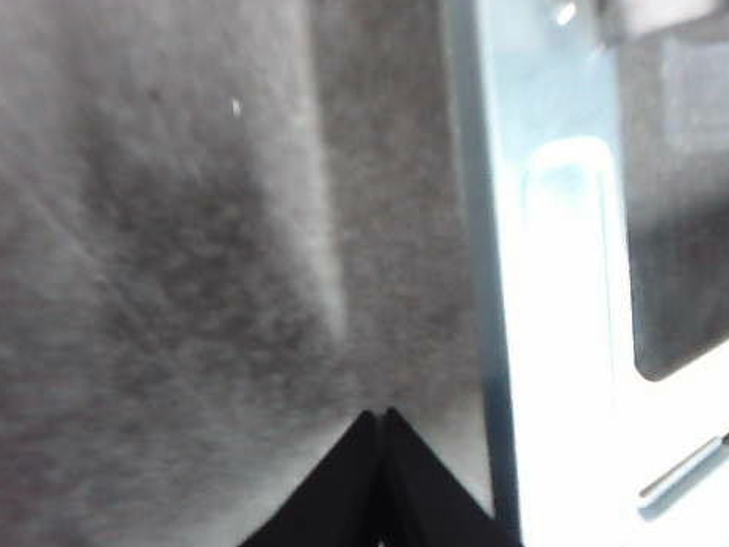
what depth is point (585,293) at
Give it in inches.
4.2 in, roughly.
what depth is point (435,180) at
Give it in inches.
5.6 in, roughly.
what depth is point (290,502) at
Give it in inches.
3.6 in, roughly.
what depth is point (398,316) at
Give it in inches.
5.5 in, roughly.
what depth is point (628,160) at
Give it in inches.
7.2 in, roughly.
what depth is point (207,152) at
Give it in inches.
4.4 in, roughly.
